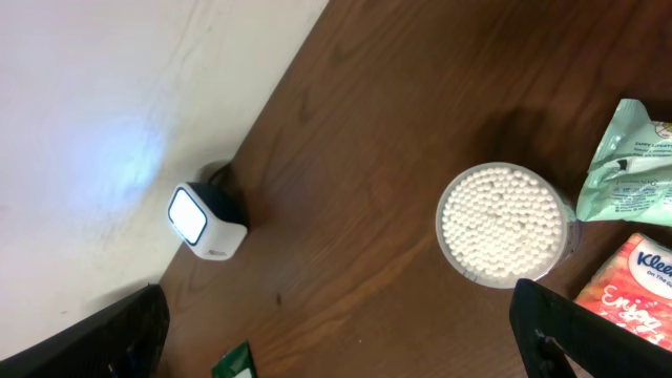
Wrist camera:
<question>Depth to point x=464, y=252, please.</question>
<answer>23 centimeters</answer>
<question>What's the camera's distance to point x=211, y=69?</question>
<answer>48 centimeters</answer>
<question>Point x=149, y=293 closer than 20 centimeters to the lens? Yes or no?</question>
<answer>yes</answer>
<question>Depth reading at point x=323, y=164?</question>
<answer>45 centimeters</answer>
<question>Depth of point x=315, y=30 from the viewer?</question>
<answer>49 centimeters</answer>
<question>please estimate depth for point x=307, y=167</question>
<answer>47 centimeters</answer>
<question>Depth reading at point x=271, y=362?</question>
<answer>49 centimeters</answer>
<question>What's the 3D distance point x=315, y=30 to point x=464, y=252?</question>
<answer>39 centimeters</answer>
